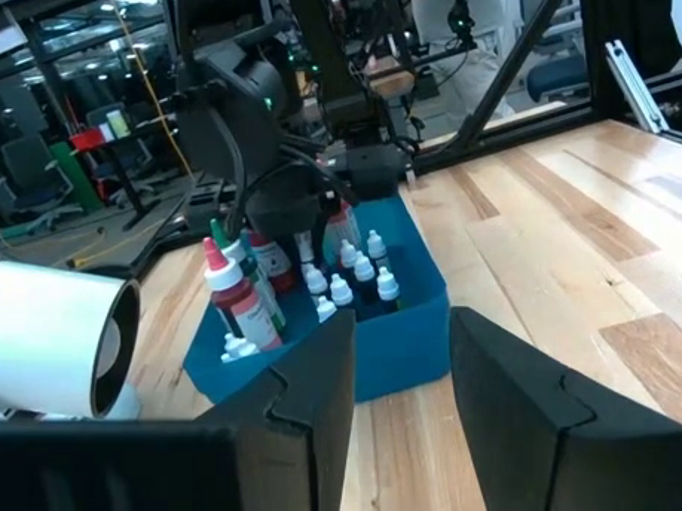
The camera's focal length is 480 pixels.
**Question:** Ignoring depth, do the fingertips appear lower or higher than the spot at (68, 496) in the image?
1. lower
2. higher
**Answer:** 2

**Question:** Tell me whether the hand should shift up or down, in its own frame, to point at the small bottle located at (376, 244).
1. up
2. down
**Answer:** 2

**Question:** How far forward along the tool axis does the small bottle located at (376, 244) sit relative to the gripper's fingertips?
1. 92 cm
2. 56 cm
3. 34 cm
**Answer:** 3

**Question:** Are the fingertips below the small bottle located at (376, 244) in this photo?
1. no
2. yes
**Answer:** 2

